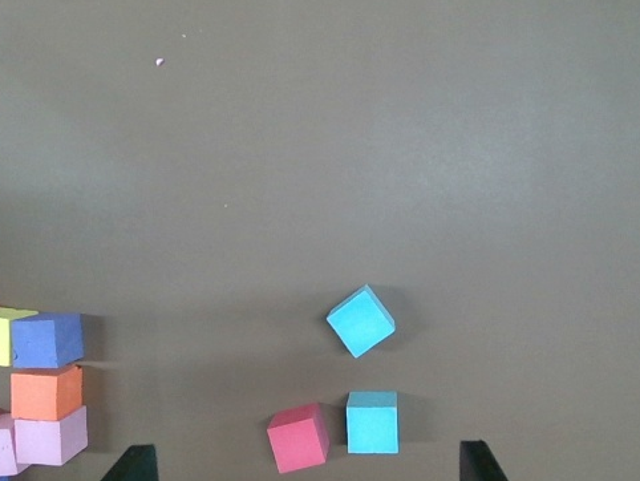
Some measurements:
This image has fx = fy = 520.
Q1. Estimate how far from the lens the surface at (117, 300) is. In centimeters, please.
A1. 70.7

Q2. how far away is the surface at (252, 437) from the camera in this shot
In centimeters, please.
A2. 69.2

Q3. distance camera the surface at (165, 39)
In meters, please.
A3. 0.683

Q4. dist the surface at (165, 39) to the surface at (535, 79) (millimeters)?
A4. 472

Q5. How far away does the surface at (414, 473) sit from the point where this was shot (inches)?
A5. 26.2

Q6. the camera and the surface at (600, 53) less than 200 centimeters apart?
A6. Yes.

